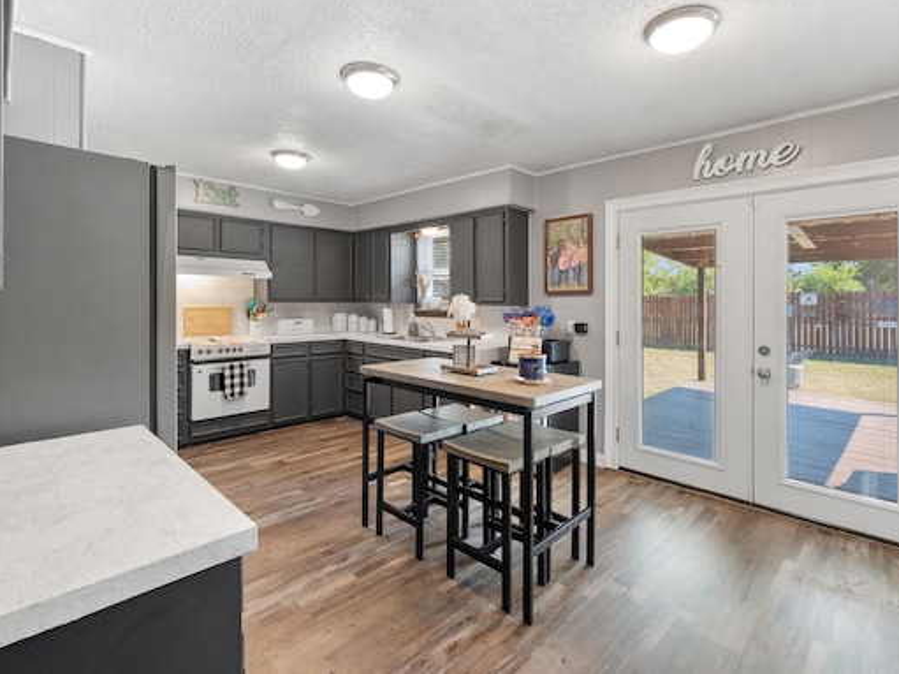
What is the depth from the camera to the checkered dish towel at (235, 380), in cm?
443.8
